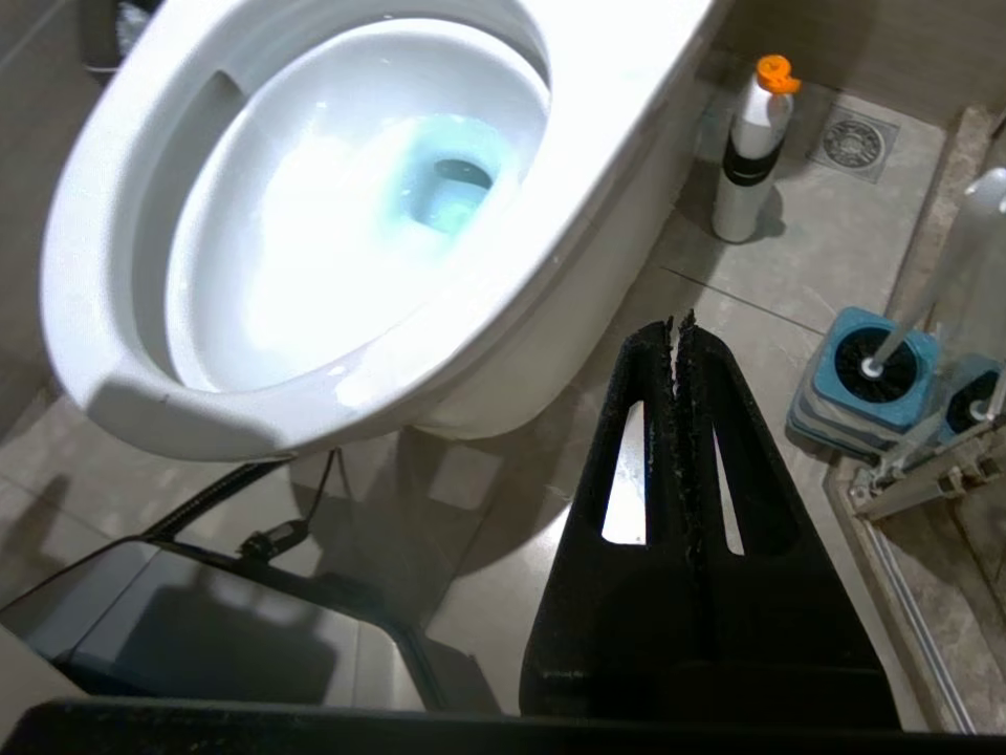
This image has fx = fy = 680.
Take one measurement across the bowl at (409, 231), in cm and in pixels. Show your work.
Real size: about 59.3 cm
Edge pixels: (45, 231), (657, 231)
Size in the image = 657 - 45 = 612 px
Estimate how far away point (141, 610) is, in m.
0.508
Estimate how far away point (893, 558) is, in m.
0.706
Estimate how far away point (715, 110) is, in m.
0.956
